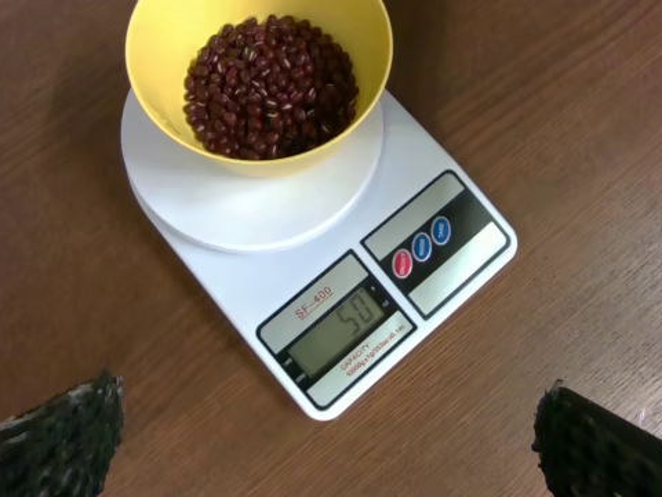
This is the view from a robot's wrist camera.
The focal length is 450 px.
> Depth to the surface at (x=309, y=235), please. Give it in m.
0.235 m
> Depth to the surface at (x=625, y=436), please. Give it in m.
0.072 m
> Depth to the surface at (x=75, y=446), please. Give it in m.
0.079 m
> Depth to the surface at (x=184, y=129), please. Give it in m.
0.228 m
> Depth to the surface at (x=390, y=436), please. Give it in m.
0.243 m
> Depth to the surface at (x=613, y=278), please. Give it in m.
0.262 m
